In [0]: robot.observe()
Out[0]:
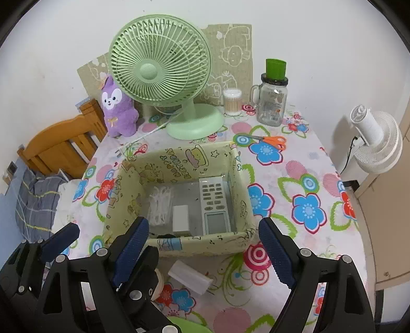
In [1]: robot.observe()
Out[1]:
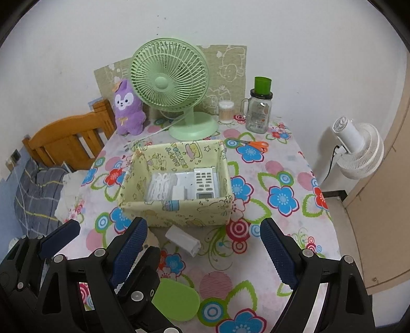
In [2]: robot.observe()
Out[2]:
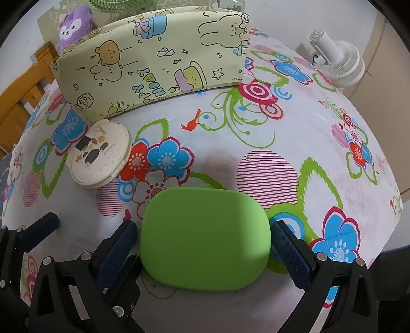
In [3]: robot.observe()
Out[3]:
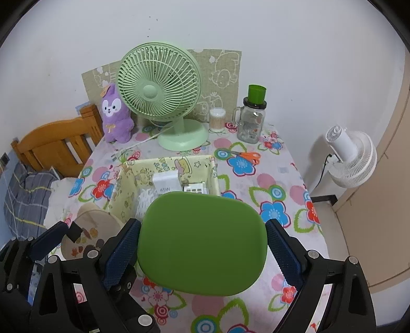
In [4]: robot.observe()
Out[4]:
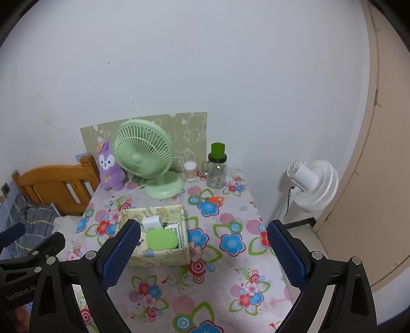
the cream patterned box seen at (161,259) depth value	34.6 centimeters
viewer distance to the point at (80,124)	56.9 centimeters
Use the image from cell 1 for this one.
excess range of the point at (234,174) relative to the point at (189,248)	16.2 centimeters
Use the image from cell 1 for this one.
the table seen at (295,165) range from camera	41.2 centimeters
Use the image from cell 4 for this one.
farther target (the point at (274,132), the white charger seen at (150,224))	the point at (274,132)
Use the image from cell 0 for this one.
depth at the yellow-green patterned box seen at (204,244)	16.1 centimeters
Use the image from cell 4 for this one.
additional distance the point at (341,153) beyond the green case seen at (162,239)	43.2 centimeters
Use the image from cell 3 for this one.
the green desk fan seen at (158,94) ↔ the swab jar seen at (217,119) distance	24.7 centimeters
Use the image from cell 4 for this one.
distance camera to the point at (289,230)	125.8 centimeters
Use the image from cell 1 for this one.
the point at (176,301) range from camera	20.0 centimeters
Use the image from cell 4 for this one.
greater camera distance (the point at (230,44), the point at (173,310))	the point at (230,44)
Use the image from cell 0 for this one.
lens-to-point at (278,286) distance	18.0 centimeters
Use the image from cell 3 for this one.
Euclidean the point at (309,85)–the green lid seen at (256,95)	31.2 centimeters
